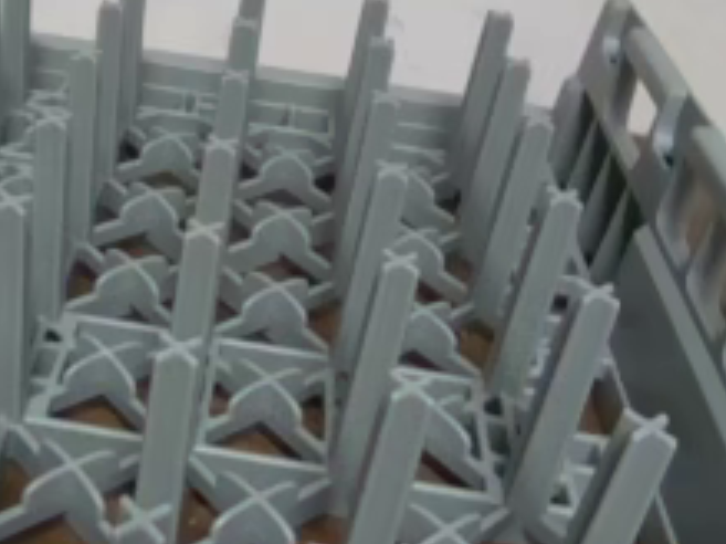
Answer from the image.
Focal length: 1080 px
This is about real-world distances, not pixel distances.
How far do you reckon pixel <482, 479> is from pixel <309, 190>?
18 centimetres
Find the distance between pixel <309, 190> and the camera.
49 centimetres
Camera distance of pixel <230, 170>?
39 centimetres
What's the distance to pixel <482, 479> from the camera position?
35 centimetres
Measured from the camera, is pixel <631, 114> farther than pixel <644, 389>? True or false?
true
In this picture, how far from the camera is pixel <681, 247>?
38 centimetres
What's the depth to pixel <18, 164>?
44 centimetres
